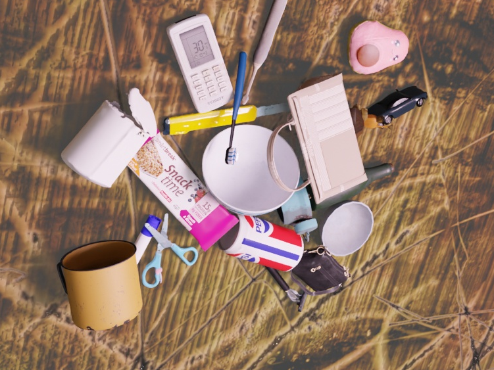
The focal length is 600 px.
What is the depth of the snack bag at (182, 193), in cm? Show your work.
Edges: (141, 147), (222, 235)
Physical size ≈ 17.7 cm
Size in the image = √((222 − 141)² + (235 − 147)²) = 120 px
Distance from the camera = focal length × physical size ÷ size in the image = 600 × 17.7 ÷ 120 = 88.5 cm
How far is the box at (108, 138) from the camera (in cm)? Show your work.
Edges: (144, 98), (79, 175)
Physical size ≈ 13.3 cm
Size in the image = √((144 − 79)² + (175 − 98)²) = 101 px
Distance from the camera = focal length × physical size ÷ size in the image = 600 × 13.3 ÷ 101 = 79.0 cm
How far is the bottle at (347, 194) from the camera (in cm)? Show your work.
Edges: (310, 200), (393, 171)
Physical size ≈ 15.2 cm
Size in the image = √((393 − 310)² + (200 − 171)²) = 88 px
Distance from the camera = focal length × physical size ÷ size in the image = 600 × 15.2 ÷ 88 = 103.6 cm
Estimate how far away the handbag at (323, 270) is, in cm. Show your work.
Edges: (304, 251), (341, 286)
Physical size ≈ 9.0 cm
Size in the image = √((341 − 304)² + (286 − 251)²) = 51 px
Distance from the camera = focal length × physical size ÷ size in the image = 600 × 9.0 ÷ 51 = 105.9 cm
